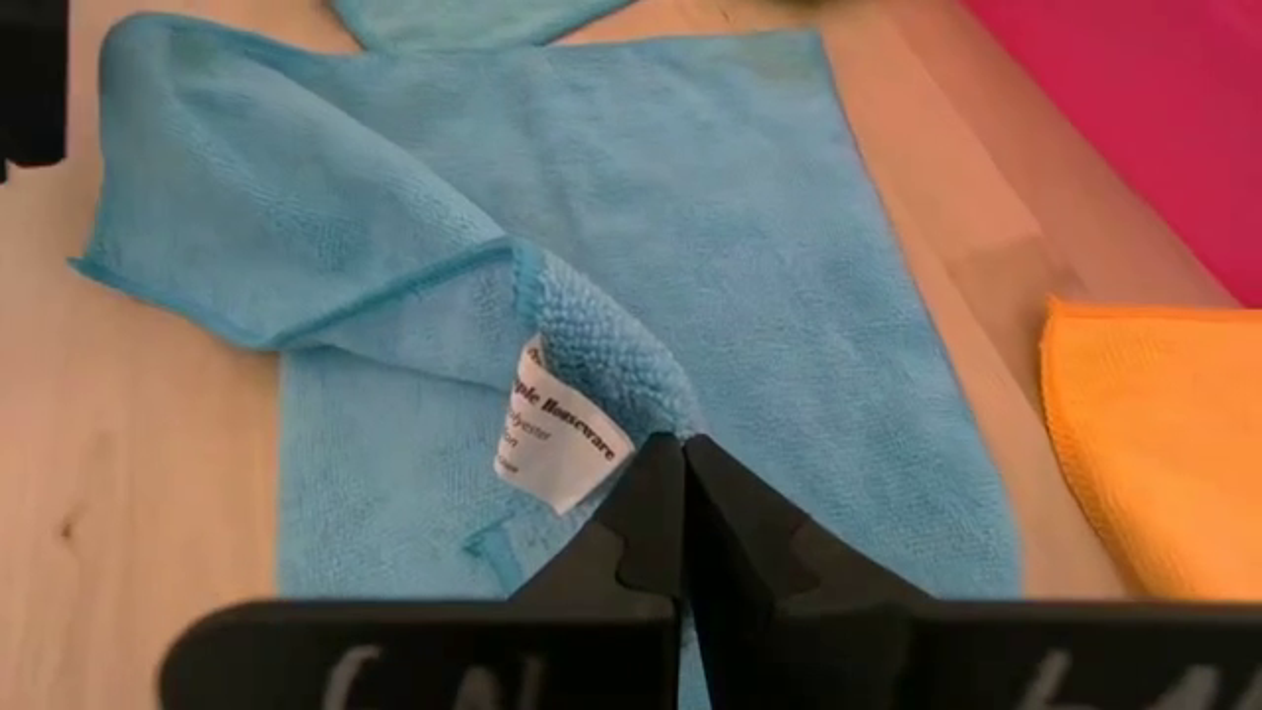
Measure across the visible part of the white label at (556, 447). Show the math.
Actual size ~ 2.6 cm
Opposite edges: (511, 395), (594, 490)
Size in pixels = sqrt((594 - 511)**2 + (490 - 395)**2) = 126 px
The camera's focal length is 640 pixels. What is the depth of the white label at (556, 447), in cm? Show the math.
Distance = focal length * actual size / size in pixels = 640 * 2.6 / 126 = 13.2 cm
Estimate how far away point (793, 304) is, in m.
0.224
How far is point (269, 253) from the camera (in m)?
0.209
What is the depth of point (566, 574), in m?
0.060
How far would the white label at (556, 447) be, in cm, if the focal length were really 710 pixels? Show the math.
Distance = focal length * actual size / size in pixels = 710 * 2.6 / 126 = 14.7 cm
